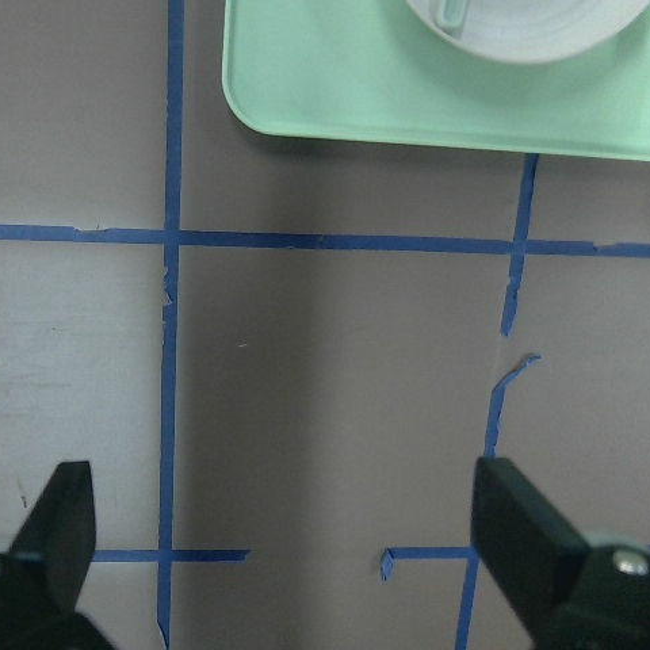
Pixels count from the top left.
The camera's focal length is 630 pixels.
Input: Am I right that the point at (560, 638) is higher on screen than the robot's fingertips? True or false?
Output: False.
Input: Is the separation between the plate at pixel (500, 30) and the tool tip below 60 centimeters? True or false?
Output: True.
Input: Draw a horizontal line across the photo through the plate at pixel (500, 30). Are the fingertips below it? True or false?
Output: True.
